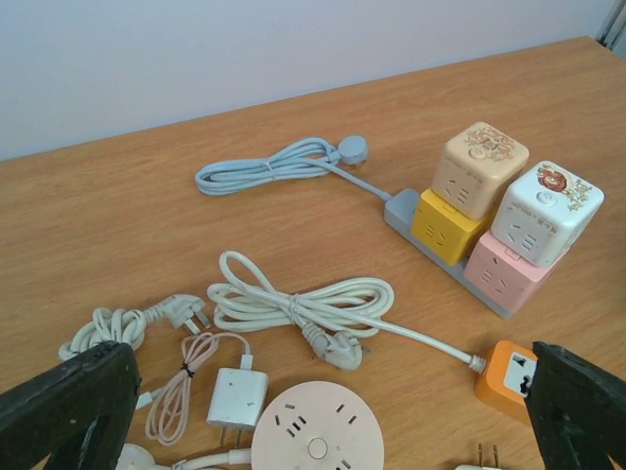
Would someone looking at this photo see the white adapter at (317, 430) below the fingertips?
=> yes
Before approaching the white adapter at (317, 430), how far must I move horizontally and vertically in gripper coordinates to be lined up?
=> 0.4 inches to the left, 8.4 inches down
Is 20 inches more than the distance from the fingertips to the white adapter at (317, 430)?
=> yes
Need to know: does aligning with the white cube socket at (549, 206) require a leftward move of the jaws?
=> no
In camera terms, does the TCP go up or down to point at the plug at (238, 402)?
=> down
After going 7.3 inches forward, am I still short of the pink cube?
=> yes
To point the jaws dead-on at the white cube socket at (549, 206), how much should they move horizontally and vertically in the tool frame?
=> 6.4 inches to the right, 2.1 inches down
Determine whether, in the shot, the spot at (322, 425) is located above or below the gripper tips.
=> below
